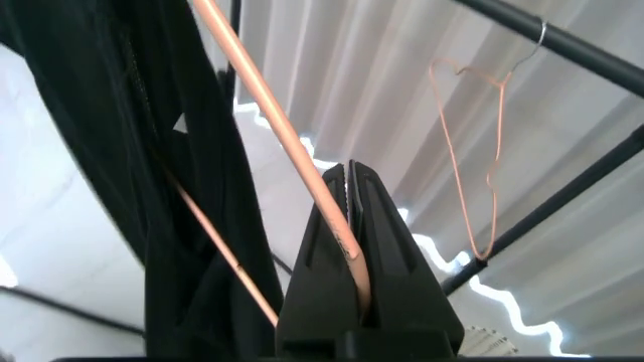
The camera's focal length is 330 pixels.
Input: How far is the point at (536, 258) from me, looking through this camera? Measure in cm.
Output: Approx. 111.5 centimeters.
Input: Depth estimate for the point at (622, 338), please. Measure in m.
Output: Approx. 1.058 meters.
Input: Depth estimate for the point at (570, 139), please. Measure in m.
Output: Approx. 0.889 meters.
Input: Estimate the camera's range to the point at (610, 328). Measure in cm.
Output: Approx. 106.4 centimeters.
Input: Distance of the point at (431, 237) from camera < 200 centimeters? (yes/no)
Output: Yes.
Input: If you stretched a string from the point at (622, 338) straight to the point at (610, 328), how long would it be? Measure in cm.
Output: Approx. 4.5 centimeters.
